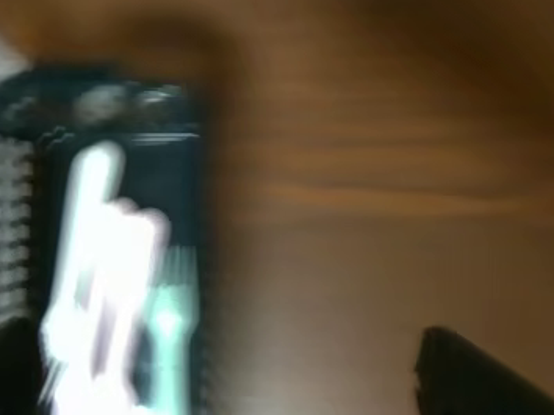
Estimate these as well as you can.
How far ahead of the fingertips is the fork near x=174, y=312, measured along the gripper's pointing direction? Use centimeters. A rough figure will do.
18cm
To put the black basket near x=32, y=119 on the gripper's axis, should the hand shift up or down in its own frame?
down
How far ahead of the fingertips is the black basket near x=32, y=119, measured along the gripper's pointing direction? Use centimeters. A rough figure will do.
21cm
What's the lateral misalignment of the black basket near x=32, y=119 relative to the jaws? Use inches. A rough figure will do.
left: 5in
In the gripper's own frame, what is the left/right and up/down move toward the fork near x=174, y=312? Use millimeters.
left: 34mm, down: 140mm
